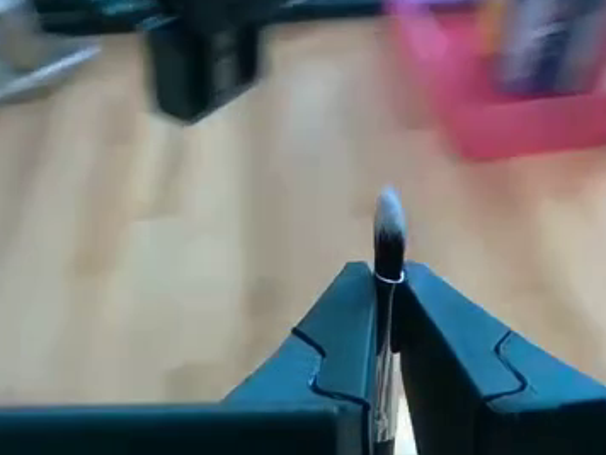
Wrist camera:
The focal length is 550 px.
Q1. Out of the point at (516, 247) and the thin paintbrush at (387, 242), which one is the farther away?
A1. The point at (516, 247).

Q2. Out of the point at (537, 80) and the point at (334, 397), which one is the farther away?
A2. The point at (537, 80).

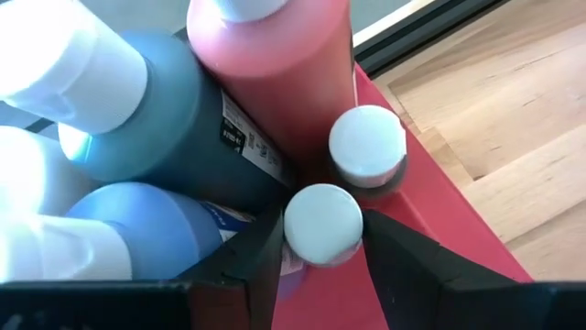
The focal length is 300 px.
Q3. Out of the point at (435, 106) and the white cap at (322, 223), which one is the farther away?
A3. The point at (435, 106).

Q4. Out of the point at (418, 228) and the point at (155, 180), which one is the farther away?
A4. The point at (418, 228).

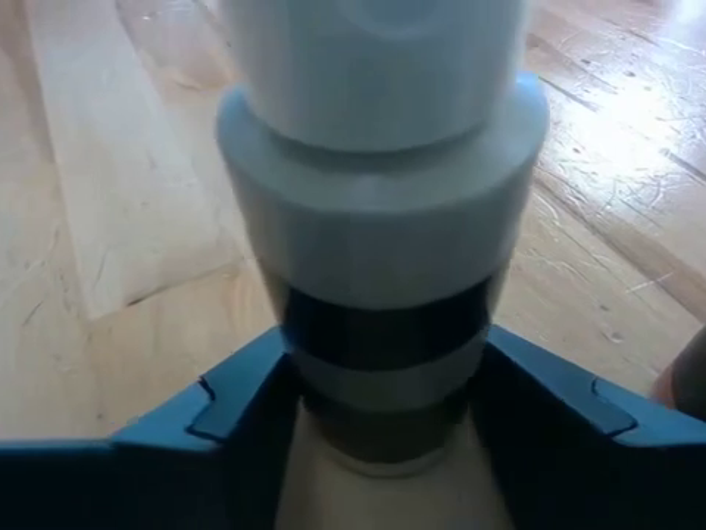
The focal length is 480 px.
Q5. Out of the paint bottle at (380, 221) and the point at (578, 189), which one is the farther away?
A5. The point at (578, 189).

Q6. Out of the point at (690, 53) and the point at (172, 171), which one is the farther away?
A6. The point at (690, 53).

